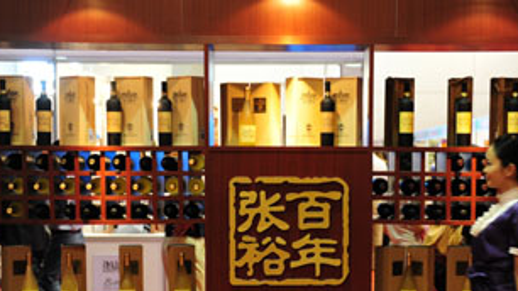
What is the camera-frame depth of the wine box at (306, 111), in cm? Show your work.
Edges: (304, 77), (302, 146)
Actual size parallel to the image plane ≈ 34.7 cm
Size in pixels = √((304 − 302)² + (146 − 77)²) = 69 px
Focal length ≈ 850 px
Distance = focal length × actual size / size in pixels = 850 × 34.7 / 69 = 427.5 cm
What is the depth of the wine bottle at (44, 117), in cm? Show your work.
Edges: (44, 80), (44, 145)
Actual size parallel to the image plane ≈ 32.4 cm
Size in pixels = 145 − 80 = 65 px
Distance = focal length × actual size / size in pixels = 850 × 32.4 / 65 = 423.7 cm
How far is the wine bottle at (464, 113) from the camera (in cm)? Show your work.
Edges: (463, 79), (463, 146)
Actual size parallel to the image plane ≈ 33.2 cm
Size in pixels = 146 − 79 = 67 px
Distance = focal length × actual size / size in pixels = 850 × 33.2 / 67 = 421.2 cm
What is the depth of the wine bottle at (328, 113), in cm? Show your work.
Edges: (327, 80), (328, 146)
Actual size parallel to the image plane ≈ 32.9 cm
Size in pixels = √((328 − 327)² + (146 − 80)²) = 66 px
Distance = focal length × actual size / size in pixels = 850 × 32.9 / 66 = 423.7 cm
